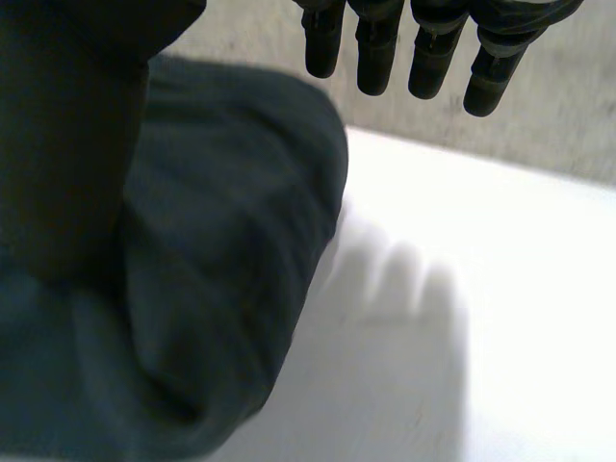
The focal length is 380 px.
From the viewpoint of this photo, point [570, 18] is 0.504 meters away.
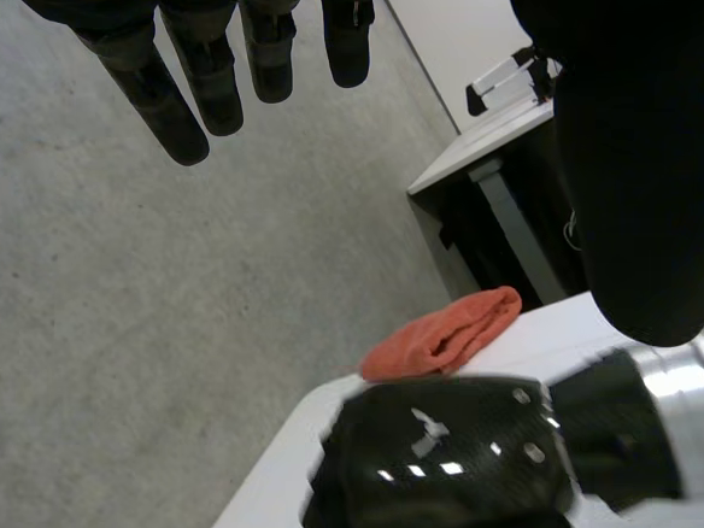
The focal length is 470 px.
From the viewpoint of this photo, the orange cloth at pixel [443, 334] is 0.673 meters away.
